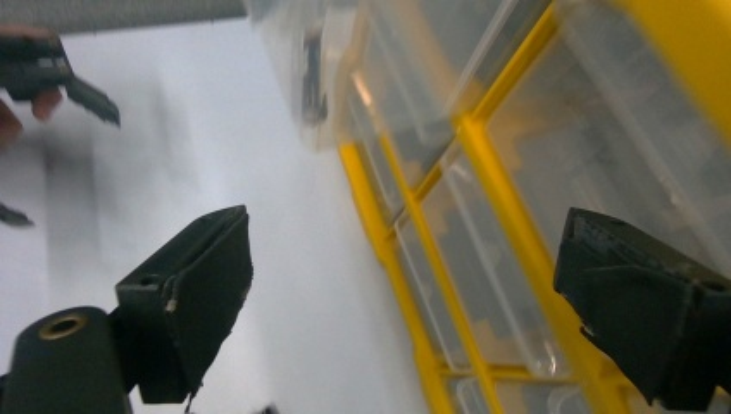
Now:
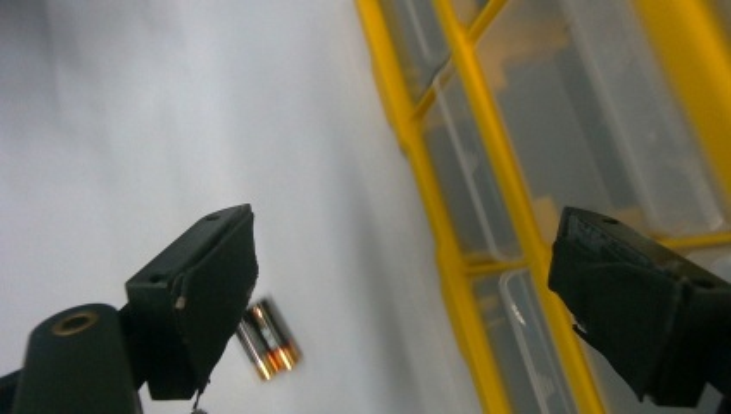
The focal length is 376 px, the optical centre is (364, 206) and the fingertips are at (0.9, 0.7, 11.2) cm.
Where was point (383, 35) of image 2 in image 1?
[359, 168]
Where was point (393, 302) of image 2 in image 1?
[381, 401]
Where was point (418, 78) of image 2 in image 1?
[388, 204]
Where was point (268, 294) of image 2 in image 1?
[271, 403]
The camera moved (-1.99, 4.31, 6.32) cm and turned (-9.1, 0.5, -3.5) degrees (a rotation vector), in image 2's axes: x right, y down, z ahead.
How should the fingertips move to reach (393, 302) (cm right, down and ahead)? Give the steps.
Match in image 1: (381, 401)
Lens distortion: small
Corrected for the turn = (381, 401) rotated by (9.1, -0.5, 3.5) degrees = (367, 331)
Disparity in y = 331 - 302 = 29 px
Pixels from centre = 331 - 206 = 125 px
Depth = (focal length * move down - pixels from centre * move ahead) / disparity = (376 * 4.31 - 125 * 6.32) / 29 = (1620.56 - 790) / 29 = 830.56 / 29 = 28.6 cm
Right of the camera = (x - centre x) * depth / focal length = (393 - 364) * 28.6 / 376 = 2.2 cm
Down from the camera = (y - centre y) * depth / focal length = (302 - 206) * 28.6 / 376 = 7.3 cm
From the fingertips = (right, down, depth) - fingertips = (2.2, 7.3, 28.6) - (0.9, 0.7, 11.2) = (1.3, 6.6, 17.4) cm
Between the fingers? no
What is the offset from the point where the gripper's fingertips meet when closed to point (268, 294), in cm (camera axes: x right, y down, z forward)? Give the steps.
Match in image 1: (271, 403)
Lens distortion: small, but the parallax is too slight for a reliable depth
Depth by eye ≈ 26.7 cm
Right of the camera = (x - centre x) * depth / focal length = (268 - 364) * 26.7 / 376 = -6.8 cm
Down from the camera = (y - centre y) * depth / focal length = (294 - 206) * 26.7 / 376 = 6.2 cm
From the fingertips = (right, down, depth) - fingertips = (-6.8, 6.2, 26.7) - (0.9, 0.7, 11.2) = (-7.7, 5.5, 15.5) cm
Between the fingers? no
